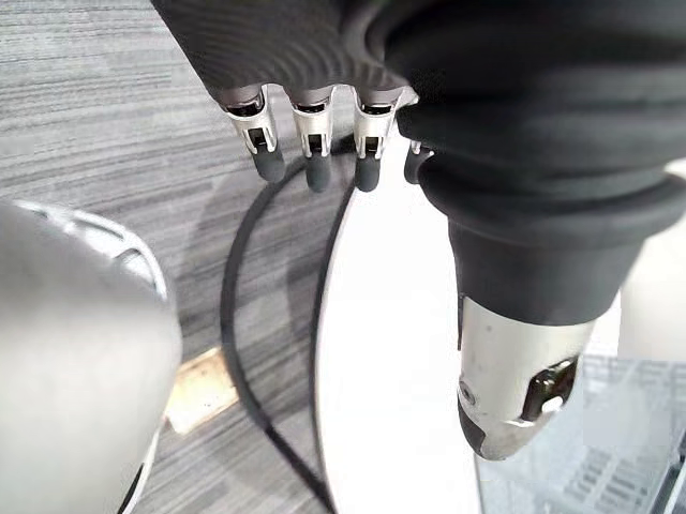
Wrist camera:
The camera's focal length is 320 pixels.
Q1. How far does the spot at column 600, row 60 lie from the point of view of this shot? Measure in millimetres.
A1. 43 mm.

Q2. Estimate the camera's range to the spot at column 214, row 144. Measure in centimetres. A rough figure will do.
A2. 56 cm.

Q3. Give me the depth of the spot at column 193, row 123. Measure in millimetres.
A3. 539 mm.

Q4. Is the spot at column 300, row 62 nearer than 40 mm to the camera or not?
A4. No.

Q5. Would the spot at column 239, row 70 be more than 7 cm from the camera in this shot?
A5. Yes.

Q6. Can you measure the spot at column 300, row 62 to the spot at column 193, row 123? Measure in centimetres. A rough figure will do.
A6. 55 cm.

